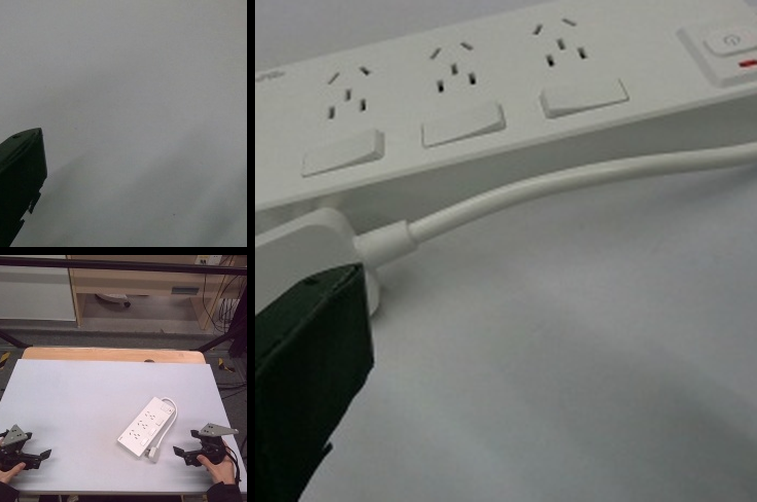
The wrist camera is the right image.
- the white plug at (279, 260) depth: 0.140 m
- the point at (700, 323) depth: 0.137 m
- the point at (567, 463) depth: 0.122 m
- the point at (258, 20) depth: 0.300 m
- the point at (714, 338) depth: 0.134 m
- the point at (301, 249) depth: 0.140 m
